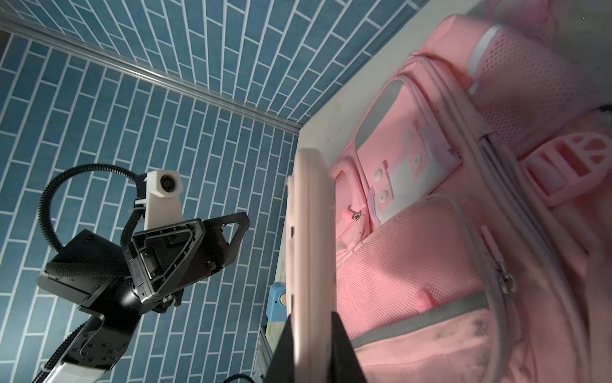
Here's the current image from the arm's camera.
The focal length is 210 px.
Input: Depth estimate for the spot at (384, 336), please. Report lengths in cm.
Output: 18.2
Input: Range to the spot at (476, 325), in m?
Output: 0.126
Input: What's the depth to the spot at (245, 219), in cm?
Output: 26.6
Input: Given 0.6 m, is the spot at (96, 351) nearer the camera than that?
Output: Yes
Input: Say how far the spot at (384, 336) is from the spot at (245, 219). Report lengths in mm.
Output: 186
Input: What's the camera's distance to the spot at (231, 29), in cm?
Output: 49.0
